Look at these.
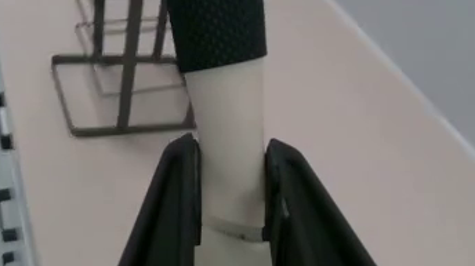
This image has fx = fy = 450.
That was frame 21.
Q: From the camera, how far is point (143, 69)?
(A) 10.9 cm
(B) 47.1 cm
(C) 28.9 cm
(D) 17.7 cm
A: B
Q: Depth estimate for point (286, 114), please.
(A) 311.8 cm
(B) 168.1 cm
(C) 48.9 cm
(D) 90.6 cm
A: C
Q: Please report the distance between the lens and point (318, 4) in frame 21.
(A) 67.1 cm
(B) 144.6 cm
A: A
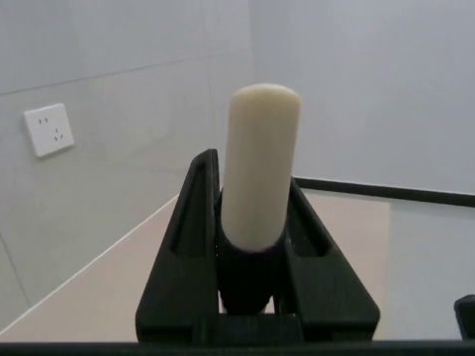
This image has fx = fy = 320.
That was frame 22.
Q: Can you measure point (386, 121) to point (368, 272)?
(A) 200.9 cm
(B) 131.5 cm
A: B
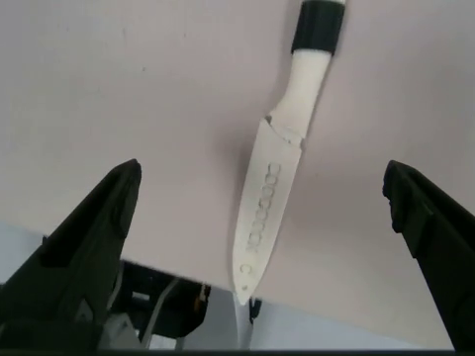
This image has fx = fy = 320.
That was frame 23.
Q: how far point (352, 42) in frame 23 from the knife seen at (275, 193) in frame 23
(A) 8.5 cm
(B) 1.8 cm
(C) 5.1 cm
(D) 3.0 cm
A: A
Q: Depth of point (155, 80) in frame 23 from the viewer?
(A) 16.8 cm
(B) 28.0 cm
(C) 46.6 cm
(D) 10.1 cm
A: A
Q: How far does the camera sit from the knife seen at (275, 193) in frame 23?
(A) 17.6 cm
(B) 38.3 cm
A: A
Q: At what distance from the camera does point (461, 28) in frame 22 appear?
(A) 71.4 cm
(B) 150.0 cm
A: B
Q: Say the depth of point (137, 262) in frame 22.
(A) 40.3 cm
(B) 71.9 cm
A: B
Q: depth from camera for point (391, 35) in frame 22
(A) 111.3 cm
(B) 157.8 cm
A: B
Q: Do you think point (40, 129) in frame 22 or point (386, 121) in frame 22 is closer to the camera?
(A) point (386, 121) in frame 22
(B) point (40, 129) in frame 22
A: B
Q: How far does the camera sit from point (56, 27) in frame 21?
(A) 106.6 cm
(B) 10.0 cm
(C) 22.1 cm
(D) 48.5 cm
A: D
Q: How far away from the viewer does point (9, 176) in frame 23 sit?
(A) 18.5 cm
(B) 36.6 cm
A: A
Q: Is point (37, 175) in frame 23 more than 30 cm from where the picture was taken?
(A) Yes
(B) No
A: B
